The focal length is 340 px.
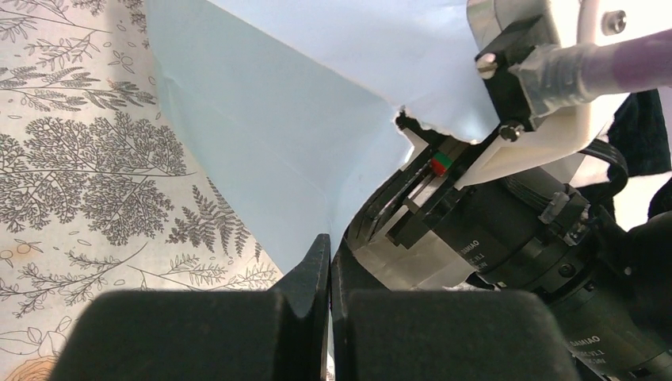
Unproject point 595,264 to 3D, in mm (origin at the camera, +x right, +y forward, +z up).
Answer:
(102, 134, -28)

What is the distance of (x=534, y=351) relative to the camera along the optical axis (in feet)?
0.10

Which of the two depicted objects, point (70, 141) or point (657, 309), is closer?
point (657, 309)

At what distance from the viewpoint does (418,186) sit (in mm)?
128

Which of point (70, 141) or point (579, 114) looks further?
point (70, 141)

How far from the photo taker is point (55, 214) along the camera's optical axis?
24.5cm

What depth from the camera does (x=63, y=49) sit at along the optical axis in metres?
0.26

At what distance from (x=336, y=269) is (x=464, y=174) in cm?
6.0

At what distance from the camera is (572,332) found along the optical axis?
0.467ft

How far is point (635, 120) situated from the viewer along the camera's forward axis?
49.6 centimetres

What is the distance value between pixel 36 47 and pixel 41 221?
13.2 centimetres

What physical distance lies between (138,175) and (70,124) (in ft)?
0.19

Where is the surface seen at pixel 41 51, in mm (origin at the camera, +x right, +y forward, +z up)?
(-224, 255, 108)

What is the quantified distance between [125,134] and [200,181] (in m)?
0.07

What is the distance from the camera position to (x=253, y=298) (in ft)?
0.11

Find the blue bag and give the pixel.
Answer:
(238, 119)

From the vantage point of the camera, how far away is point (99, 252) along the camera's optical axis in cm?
25.6

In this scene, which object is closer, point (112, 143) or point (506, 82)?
point (506, 82)
